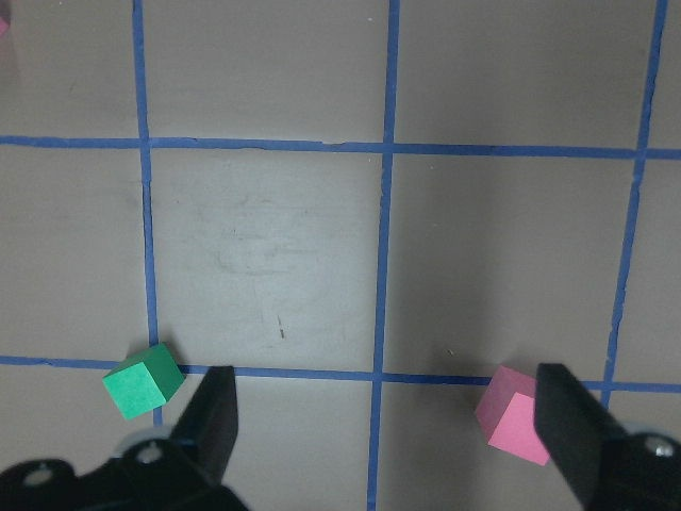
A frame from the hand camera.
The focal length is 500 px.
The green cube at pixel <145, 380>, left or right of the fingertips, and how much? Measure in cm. 21.9 cm to the left
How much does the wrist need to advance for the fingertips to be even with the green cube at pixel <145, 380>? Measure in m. Approximately 0.300 m
